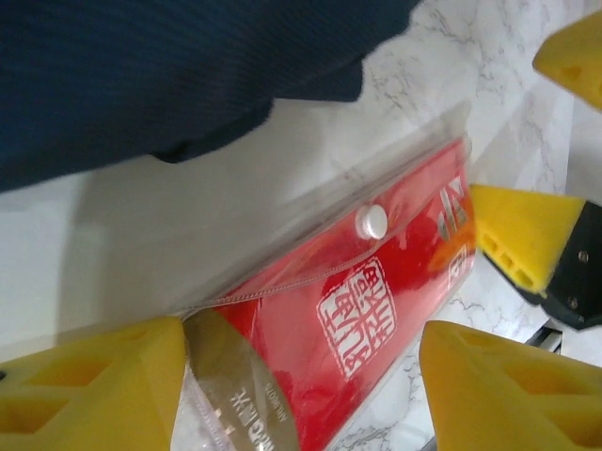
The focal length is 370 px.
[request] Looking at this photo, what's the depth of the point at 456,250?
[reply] From where the picture was taken, the point at 456,250 is about 18.6 centimetres away.
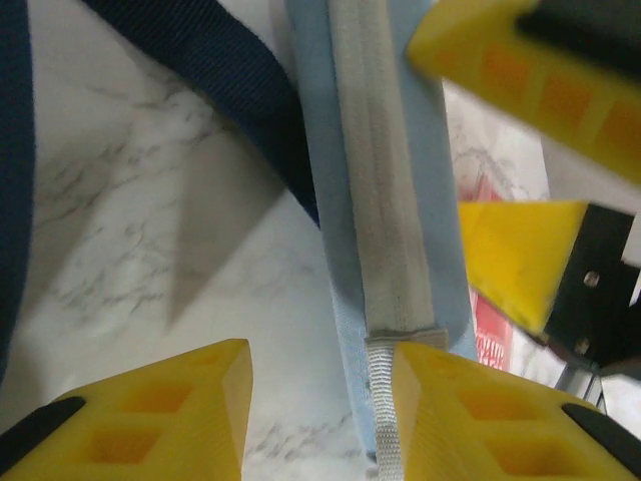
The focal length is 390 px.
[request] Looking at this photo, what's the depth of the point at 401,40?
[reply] From where the picture was taken, the point at 401,40 is about 9.1 centimetres away.
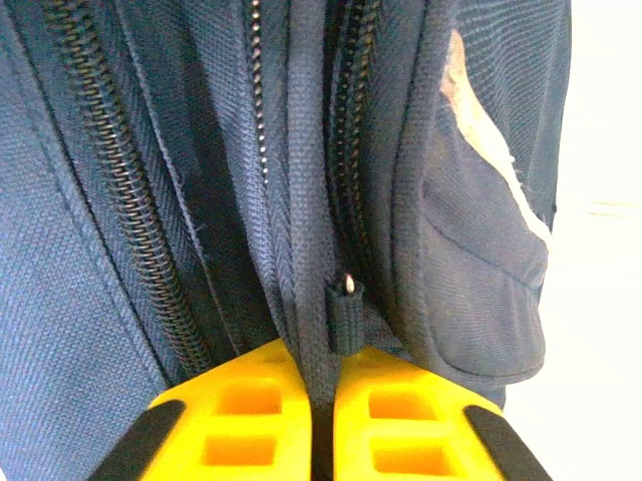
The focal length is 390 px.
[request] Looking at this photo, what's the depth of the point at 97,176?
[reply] From where the picture was taken, the point at 97,176 is about 7.5 centimetres away.
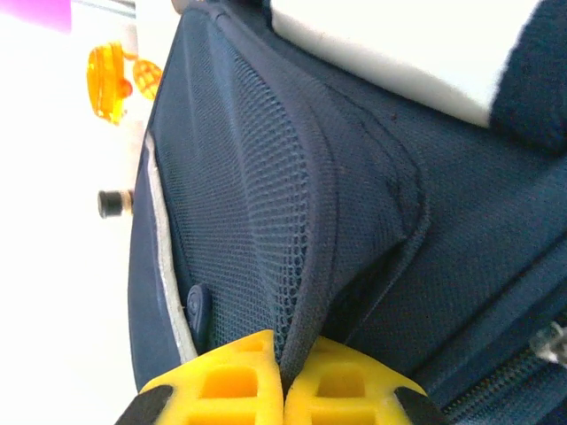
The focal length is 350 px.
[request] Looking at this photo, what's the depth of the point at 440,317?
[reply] From where the picture was taken, the point at 440,317 is about 8.9 centimetres away.
